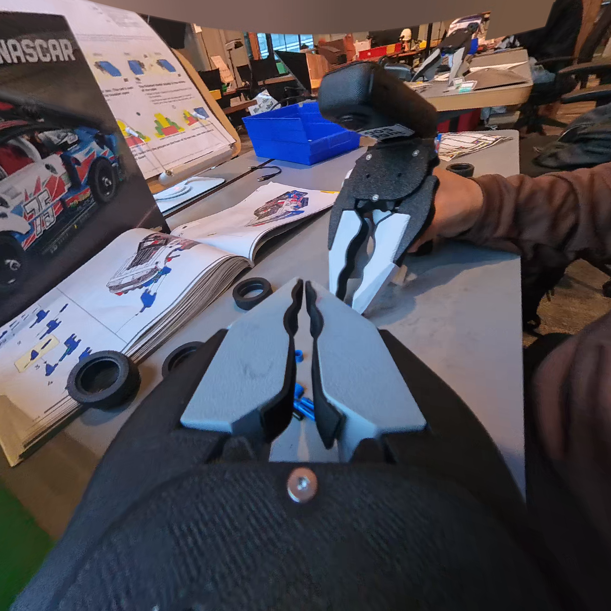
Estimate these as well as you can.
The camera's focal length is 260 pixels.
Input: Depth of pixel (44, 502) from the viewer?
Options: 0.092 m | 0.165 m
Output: 0.165 m
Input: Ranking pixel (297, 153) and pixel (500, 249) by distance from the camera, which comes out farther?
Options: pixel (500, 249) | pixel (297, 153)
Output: pixel (297, 153)
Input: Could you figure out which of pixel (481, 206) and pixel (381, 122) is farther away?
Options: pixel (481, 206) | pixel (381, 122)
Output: pixel (481, 206)
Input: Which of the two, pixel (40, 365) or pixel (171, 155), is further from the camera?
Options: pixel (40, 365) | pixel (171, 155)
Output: pixel (171, 155)
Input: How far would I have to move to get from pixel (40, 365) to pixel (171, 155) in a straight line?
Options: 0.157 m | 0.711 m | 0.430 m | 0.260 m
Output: 0.430 m
